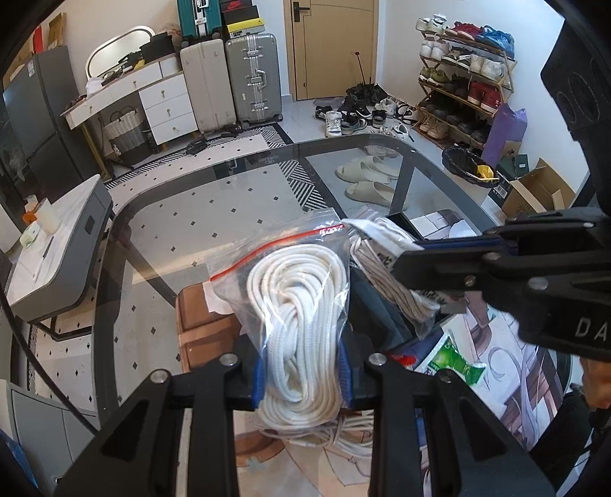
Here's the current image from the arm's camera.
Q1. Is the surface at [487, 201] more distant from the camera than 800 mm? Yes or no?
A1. Yes

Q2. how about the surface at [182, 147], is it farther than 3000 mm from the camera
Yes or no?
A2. No

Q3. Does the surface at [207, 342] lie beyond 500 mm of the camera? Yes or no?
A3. No

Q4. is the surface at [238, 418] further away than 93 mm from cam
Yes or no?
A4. Yes

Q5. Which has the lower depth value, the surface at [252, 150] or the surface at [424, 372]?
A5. The surface at [424, 372]

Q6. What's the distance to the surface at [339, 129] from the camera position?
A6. Roughly 1341 mm

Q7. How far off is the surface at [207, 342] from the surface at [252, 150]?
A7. Roughly 1334 mm

